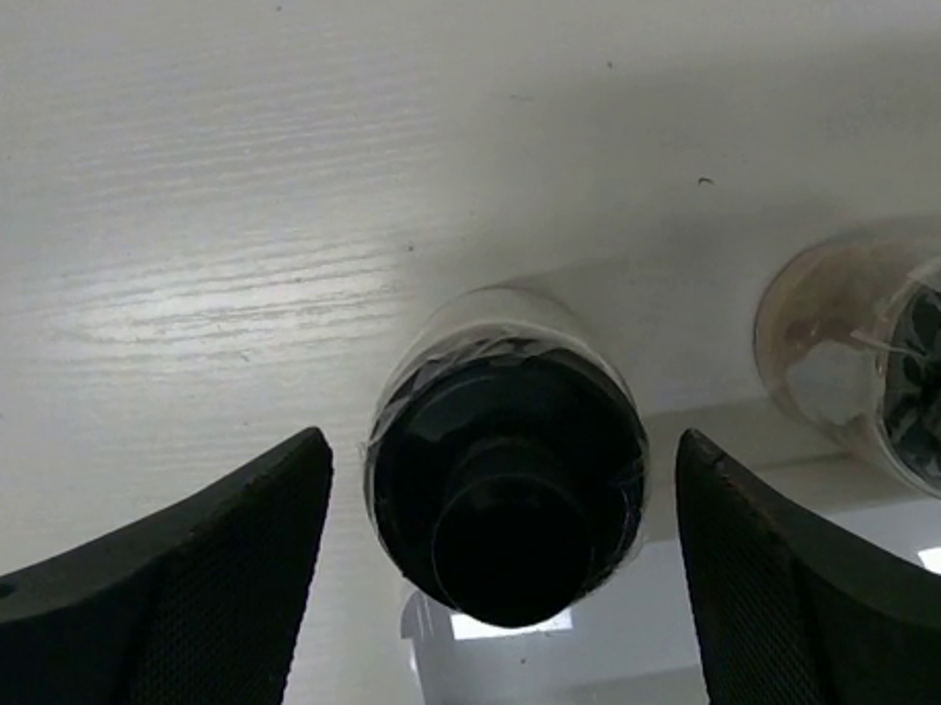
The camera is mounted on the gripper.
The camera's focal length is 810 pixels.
For a two-finger grasp, how wide is the black cap at [514, 539] in millimeters? Number only.
24

What's the depth of the short dark bottle at [510, 451] in this frame in millimeters? Number only.
136

Tell me how far into the scene the black cap at [514, 539] sits, measured from the camera. In millimeters, please. Number only.
125

